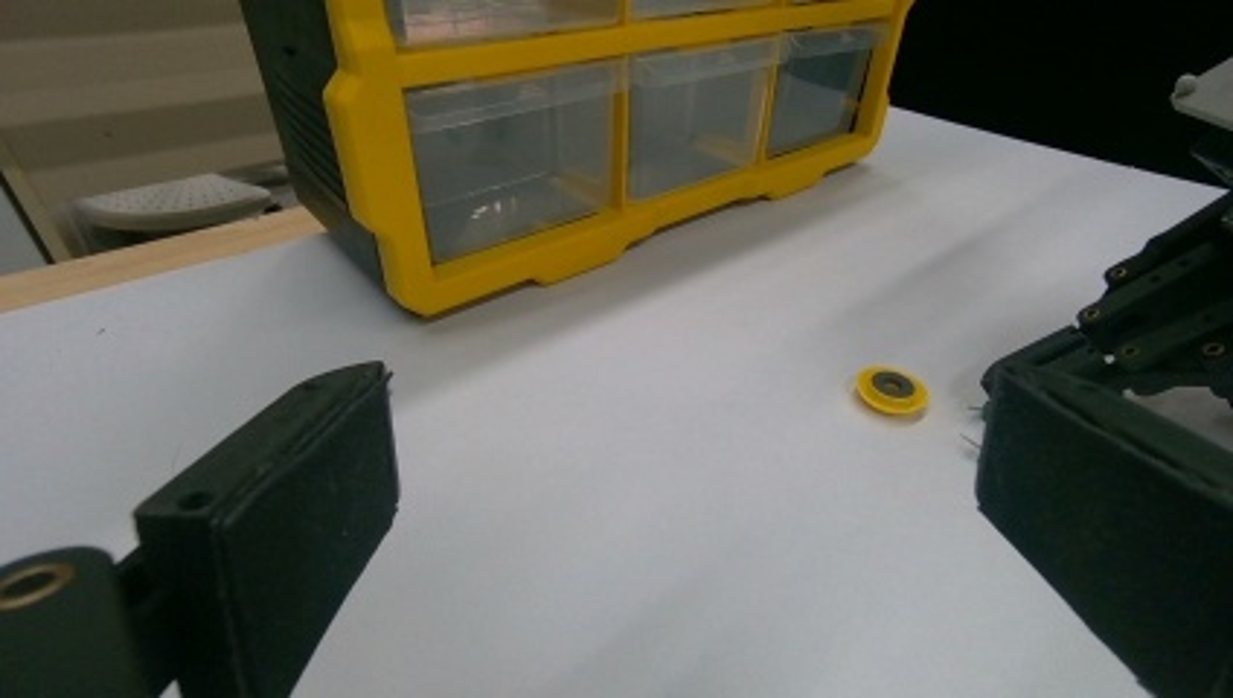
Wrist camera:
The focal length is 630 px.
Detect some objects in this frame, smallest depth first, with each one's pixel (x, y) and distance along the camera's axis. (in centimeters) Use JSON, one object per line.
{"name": "yellow round button", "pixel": [885, 391], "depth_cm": 26.5}
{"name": "yellow drawer organizer", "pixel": [463, 152], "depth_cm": 28.5}

